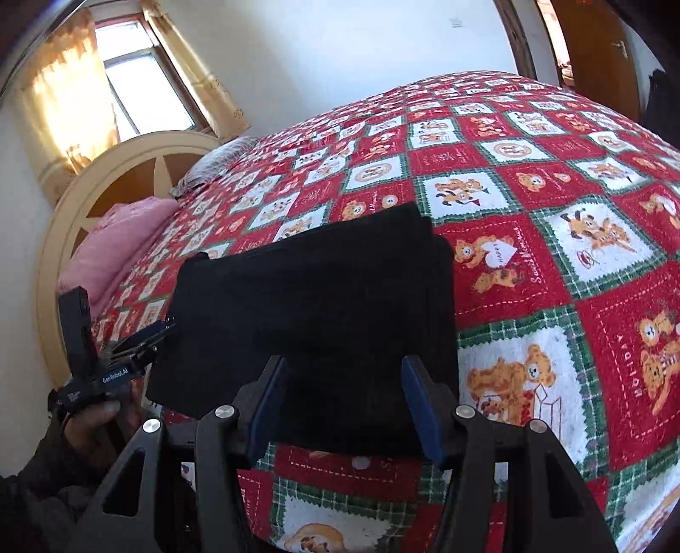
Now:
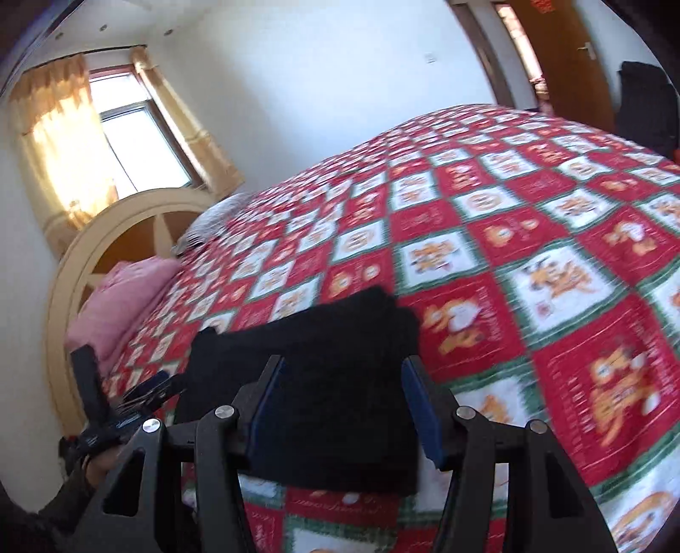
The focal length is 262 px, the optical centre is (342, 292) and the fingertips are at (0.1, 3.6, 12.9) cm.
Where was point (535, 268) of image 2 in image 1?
[573, 217]
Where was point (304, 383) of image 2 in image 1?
[307, 320]
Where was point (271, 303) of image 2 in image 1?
[272, 232]
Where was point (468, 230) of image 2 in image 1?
[497, 172]
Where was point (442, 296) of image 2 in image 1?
[474, 231]
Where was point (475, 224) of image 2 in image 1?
[505, 168]
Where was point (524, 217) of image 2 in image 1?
[556, 169]
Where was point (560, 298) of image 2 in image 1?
[602, 251]
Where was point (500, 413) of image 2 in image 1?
[545, 365]
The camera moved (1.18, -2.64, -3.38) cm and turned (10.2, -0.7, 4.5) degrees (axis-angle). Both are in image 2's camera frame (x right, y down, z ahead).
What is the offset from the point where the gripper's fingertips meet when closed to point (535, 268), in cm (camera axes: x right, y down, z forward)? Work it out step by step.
In image 1: (573, 217)
Lens distortion: too large to triangulate
Depth by eye ~ 17.6 cm
Right of the camera ~ 16.3 cm
Down from the camera ~ -2.0 cm
From the fingertips = (right, down, depth) - fingertips = (16.3, -2.0, 17.6) - (0.1, 3.6, 12.9) = (16.2, -5.6, 4.7) cm
Between the fingers? no
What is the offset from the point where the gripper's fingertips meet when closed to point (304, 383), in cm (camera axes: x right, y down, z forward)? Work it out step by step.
In image 1: (307, 320)
Lens distortion: too large to triangulate
Depth by eye ~ 21.2 cm
Right of the camera ~ -3.3 cm
Down from the camera ~ 7.7 cm
From the fingertips = (right, down, depth) - fingertips = (-3.3, 7.7, 21.2) - (0.1, 3.6, 12.9) = (-3.4, 4.1, 8.3) cm
Between the fingers? no
